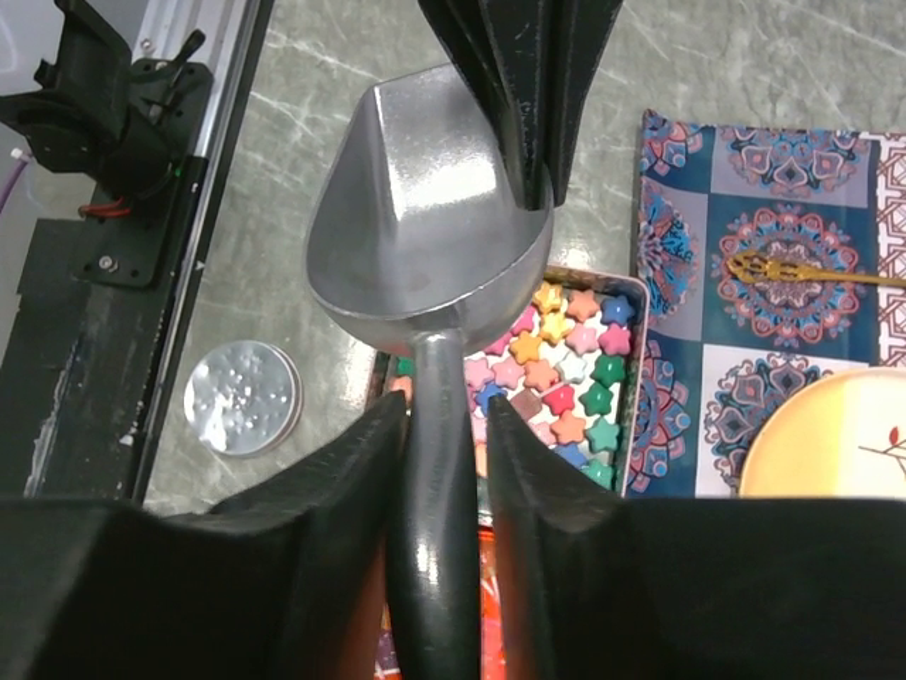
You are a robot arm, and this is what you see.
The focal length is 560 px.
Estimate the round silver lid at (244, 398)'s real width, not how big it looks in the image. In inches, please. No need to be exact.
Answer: 3 inches
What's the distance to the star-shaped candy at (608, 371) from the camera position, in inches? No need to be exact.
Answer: 15 inches
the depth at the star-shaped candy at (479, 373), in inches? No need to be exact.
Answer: 15 inches
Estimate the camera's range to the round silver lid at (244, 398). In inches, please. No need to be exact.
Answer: 16 inches
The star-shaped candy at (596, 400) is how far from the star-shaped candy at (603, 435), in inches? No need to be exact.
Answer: 1 inch
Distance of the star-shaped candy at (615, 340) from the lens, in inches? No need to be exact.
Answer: 15 inches
